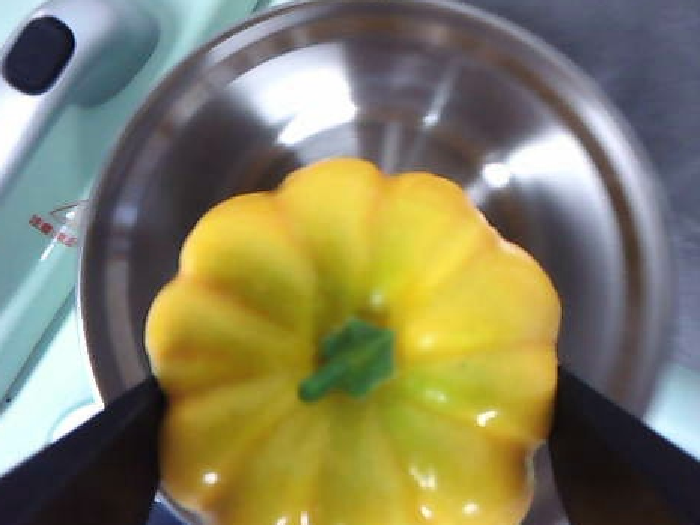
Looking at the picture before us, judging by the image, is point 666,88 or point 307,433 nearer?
point 307,433

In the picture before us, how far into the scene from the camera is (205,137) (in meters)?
0.19

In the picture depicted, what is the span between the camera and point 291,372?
0.11 metres

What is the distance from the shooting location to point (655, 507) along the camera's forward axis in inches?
3.27

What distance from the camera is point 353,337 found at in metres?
0.11

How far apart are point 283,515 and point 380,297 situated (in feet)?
0.12

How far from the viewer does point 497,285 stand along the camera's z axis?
113mm

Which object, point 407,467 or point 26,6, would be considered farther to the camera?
point 26,6

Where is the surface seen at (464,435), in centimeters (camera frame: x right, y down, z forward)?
(1.7, 2.6, 10.4)

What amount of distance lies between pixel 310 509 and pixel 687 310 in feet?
0.89

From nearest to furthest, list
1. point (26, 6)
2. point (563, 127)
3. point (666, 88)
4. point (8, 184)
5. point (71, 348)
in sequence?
point (563, 127) → point (8, 184) → point (26, 6) → point (71, 348) → point (666, 88)

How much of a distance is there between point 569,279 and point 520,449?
0.332ft

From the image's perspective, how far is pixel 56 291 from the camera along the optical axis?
0.26m

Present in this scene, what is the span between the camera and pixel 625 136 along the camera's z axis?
0.17m

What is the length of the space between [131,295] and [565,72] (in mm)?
131

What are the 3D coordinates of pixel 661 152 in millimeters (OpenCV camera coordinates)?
(144, -51, 313)

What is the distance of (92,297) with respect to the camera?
0.599 feet

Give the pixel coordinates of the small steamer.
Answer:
(297, 107)
